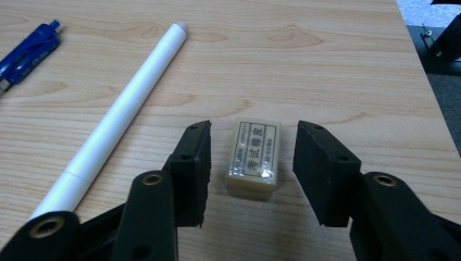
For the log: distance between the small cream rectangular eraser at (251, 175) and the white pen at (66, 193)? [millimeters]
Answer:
It's about 81mm.
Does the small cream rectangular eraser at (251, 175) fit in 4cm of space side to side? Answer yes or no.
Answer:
Yes.
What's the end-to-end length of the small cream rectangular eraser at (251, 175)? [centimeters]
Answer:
Best guess, 3.4cm.
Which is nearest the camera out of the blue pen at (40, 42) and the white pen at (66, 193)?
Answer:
It looks like the white pen is nearer.
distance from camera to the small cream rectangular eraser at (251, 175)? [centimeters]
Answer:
I'd say 10.2cm.
